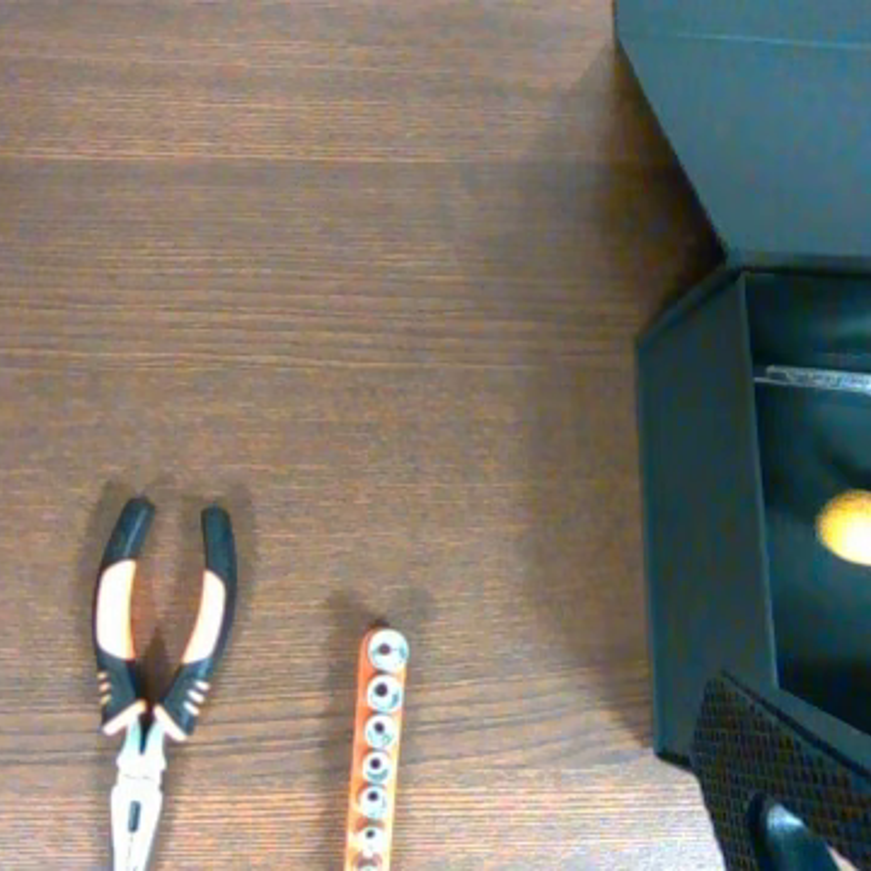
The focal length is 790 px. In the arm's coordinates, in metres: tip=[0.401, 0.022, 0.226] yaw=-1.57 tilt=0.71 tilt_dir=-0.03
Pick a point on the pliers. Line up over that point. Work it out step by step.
Pliers: pixel (160, 722)
Going straight down, the gripper lands at: (312, 659)
Offset right in the picture ≈ -0.058 m
Offset up in the picture ≈ -0.023 m
Picture right, in the arm's axes = (cos(yaw), sin(yaw)) = (cos(-1.57), sin(-1.57)) = (0.001, -1.000)
Picture up, in the arm's axes = (-sin(yaw), cos(yaw)) = (1.000, 0.001)
Move = offset right · picture right + offset up · picture up = -0.058 · (0.001, -1.000) + (-0.023) · (1.000, 0.001) = (-0.023, 0.058) m
Target = tip + move = (0.401, 0.022) + (-0.023, 0.058) = (0.378, 0.080) m
Length of the move = √((-0.023)² + 0.058²) = 0.062 m
Already lined up (within 0.02 m)? 0.062 ≥ 0.02, so no
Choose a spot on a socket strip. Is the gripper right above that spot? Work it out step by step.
Socket strip: pixel (385, 649)
Going straight down, the gripper lands at: (312, 659)
Offset right in the picture ≈ 0.029 m
Offset up in the picture ≈ 0.005 m
Picture right, in the arm's axes = (cos(yaw), sin(yaw)) = (cos(-1.57), sin(-1.57)) = (0.001, -1.000)
Picture up, in the arm's axes = (-sin(yaw), cos(yaw)) = (1.000, 0.001)
Move = offset right · picture right + offset up · picture up = 0.029 · (0.001, -1.000) + 0.005 · (1.000, 0.001) = (0.005, -0.029) m
Target = tip + move = (0.401, 0.022) + (0.005, -0.029) = (0.406, -0.007) m
Length of the move = √(0.005² + (-0.029)²) = 0.029 m
Lined up (within 0.02 m)? 0.029 ≥ 0.02, so no
